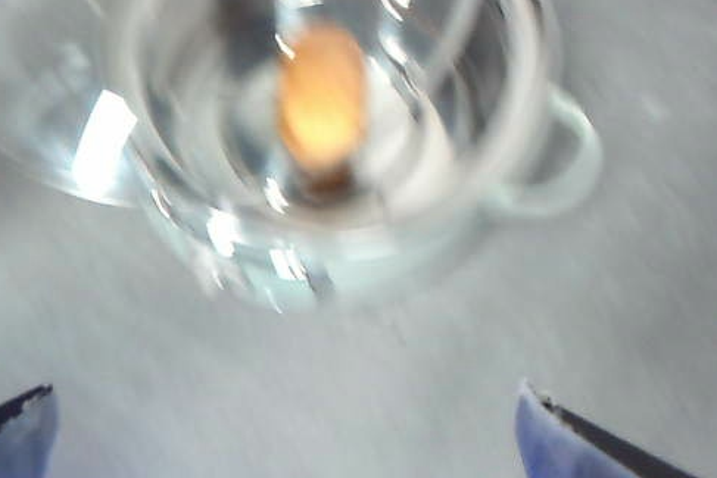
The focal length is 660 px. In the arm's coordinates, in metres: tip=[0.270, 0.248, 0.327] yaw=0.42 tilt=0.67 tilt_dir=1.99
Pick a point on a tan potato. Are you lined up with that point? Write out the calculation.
Tan potato: pixel (321, 97)
Going straight down, the gripper lands at: (295, 458)
Gap right in the image ≈ 0.013 m
Gap up in the image ≈ 0.199 m
Image right, in the arm's axes = (cos(yaw), sin(yaw)) = (cos(0.42), sin(0.42)) = (0.913, 0.408)
Image up, in the arm's axes = (-sin(yaw), cos(yaw)) = (-0.408, 0.913)
Move = gap right * image right + gap up * image up = 0.013 * (0.913, 0.408) + 0.199 * (-0.408, 0.913) = (-0.069, 0.187) m
Target = tip + move = (0.270, 0.248) + (-0.069, 0.187) = (0.201, 0.435) m
Length of the move = sqrt((-0.069)^2 + 0.187^2) = 0.199 m
Lined up (within 0.02 m)? 0.199 >= 0.02, so no
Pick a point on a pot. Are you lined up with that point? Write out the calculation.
Pot: pixel (539, 175)
Going straight down, the gripper lands at: (295, 458)
Gap right in the image ≈ 0.173 m
Gap up in the image ≈ 0.196 m
Image right, in the arm's axes = (cos(yaw), sin(yaw)) = (cos(0.42), sin(0.42)) = (0.913, 0.408)
Image up, in the arm's axes = (-sin(yaw), cos(yaw)) = (-0.408, 0.913)
Move = gap right * image right + gap up * image up = 0.173 * (0.913, 0.408) + 0.196 * (-0.408, 0.913) = (0.078, 0.250) m
Target = tip + move = (0.270, 0.248) + (0.078, 0.250) = (0.348, 0.498) m
Length of the move = sqrt(0.078^2 + 0.250^2) = 0.262 m
Lined up (within 0.02 m)? 0.262 >= 0.02, so no
